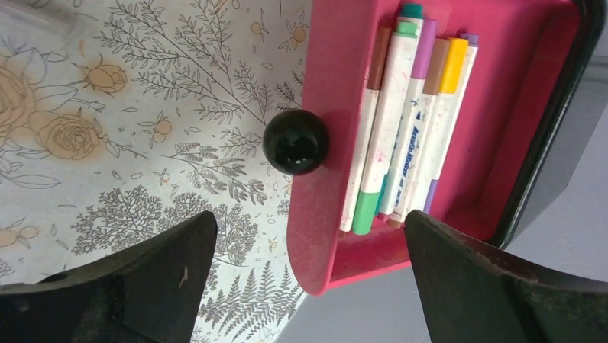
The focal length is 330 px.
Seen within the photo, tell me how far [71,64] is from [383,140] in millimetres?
169

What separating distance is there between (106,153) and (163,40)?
0.078 meters

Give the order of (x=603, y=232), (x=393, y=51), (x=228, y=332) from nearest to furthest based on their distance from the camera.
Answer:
(x=393, y=51) < (x=228, y=332) < (x=603, y=232)

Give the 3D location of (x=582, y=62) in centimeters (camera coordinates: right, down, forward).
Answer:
(15.0, -5.9, 17.3)

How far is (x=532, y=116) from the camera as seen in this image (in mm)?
215

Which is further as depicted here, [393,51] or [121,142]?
[121,142]

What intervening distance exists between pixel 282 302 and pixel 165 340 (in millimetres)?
323

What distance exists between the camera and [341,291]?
47.9 cm

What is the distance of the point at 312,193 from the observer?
166 millimetres

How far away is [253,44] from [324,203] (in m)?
0.147

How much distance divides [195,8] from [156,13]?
0.025 m

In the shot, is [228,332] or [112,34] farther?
[228,332]

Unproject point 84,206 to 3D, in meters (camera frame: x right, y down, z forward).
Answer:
(-0.138, 0.022, 0.209)

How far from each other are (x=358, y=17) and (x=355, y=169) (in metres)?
0.070

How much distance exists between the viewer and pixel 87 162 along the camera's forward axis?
0.200 meters

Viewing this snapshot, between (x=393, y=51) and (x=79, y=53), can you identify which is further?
(x=79, y=53)

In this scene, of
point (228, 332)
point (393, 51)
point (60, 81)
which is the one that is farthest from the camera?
point (228, 332)

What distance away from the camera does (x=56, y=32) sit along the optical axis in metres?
0.169

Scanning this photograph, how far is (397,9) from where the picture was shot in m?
0.157

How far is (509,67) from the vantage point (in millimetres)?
217

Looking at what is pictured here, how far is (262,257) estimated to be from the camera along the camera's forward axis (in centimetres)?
34.3

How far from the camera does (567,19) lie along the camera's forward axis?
187mm

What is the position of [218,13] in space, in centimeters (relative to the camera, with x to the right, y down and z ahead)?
(-5.6, -10.5, 22.0)
